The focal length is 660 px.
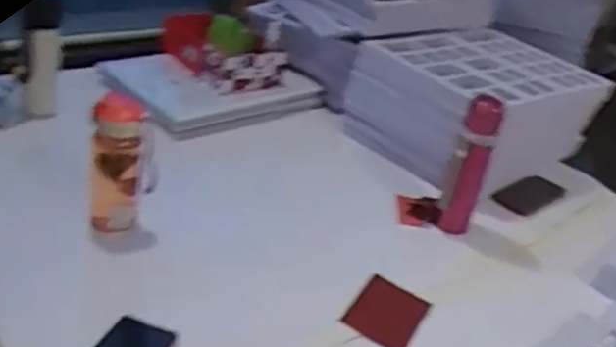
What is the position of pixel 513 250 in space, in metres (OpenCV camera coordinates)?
(0.375, 0.140, 1.190)

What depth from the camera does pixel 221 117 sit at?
4.696ft

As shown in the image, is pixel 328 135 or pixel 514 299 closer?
pixel 514 299

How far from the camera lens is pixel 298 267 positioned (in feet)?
4.084

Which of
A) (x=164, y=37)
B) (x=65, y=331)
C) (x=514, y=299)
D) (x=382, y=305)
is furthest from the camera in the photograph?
(x=164, y=37)

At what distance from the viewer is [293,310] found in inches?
47.84

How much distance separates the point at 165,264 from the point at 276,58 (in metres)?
0.502

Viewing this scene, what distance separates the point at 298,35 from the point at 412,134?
34.4 centimetres

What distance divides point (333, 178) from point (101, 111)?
1.636 feet

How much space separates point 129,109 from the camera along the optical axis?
0.941m

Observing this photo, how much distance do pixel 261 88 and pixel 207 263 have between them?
1.347 ft

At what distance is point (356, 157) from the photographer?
54.07 inches

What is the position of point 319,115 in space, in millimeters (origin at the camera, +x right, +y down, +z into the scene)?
(27, -140, 1575)

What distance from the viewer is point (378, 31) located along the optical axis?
4.874ft

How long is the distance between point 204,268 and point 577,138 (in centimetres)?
91.4

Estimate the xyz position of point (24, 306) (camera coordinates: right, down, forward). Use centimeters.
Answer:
(-59.1, 27.7, 137.8)

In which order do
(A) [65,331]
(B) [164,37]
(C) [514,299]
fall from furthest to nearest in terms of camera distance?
(B) [164,37] > (A) [65,331] > (C) [514,299]

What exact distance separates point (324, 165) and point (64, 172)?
0.513 metres

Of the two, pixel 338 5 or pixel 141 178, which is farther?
pixel 338 5

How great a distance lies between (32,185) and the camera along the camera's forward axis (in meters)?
1.330

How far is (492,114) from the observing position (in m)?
1.083

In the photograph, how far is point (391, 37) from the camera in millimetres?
1488

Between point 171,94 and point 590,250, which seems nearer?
point 590,250
